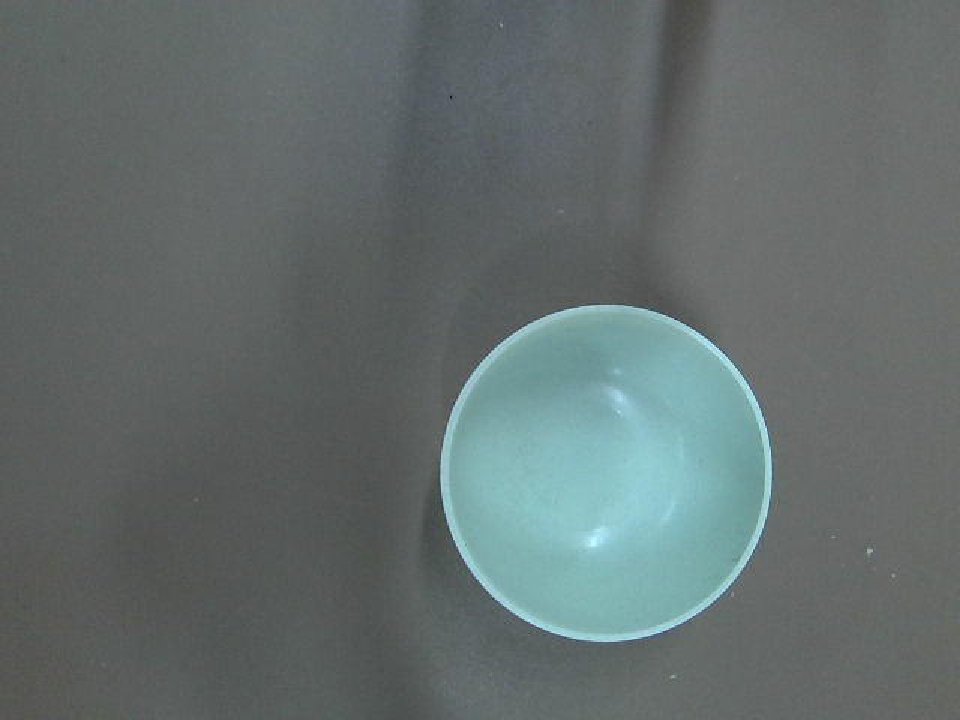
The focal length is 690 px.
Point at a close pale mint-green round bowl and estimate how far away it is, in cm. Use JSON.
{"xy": [608, 465], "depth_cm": 33.2}
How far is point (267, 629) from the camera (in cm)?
32.2
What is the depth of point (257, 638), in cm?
32.2
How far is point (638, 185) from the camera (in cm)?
34.3
